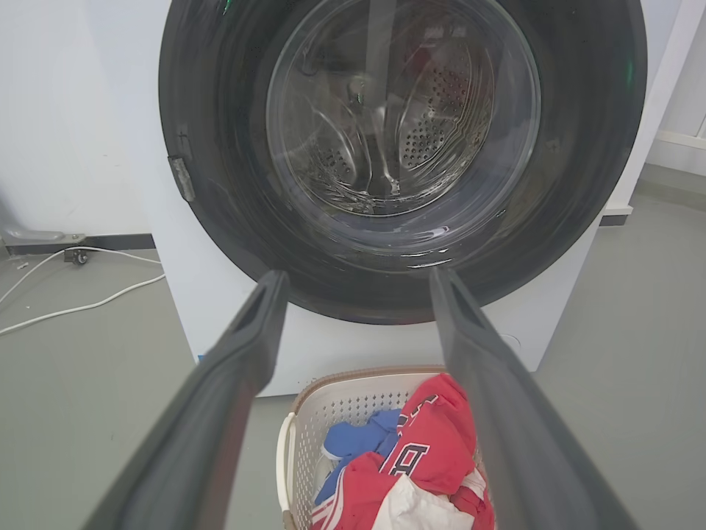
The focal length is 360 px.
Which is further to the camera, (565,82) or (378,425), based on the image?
(378,425)

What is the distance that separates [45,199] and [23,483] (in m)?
0.772

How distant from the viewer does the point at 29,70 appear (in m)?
0.828

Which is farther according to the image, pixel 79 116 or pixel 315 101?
pixel 79 116

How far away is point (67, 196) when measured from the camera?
40.23 inches

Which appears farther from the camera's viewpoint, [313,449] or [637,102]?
[313,449]

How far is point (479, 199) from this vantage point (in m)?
0.469

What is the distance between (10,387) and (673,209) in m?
2.087

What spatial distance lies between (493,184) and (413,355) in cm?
32.0

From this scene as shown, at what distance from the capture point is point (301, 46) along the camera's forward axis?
1.189 ft

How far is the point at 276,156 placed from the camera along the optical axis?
1.387ft

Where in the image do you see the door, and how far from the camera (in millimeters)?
[216,147], 378 millimeters

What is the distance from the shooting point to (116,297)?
3.070 feet

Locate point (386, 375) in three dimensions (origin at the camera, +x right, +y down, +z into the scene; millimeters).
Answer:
(50, 167, 547)

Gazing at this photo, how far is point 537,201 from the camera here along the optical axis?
0.416 meters

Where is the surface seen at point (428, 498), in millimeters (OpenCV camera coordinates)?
(92, 288, 441)

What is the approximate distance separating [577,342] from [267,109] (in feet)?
2.594

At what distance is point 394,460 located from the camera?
46.0 centimetres
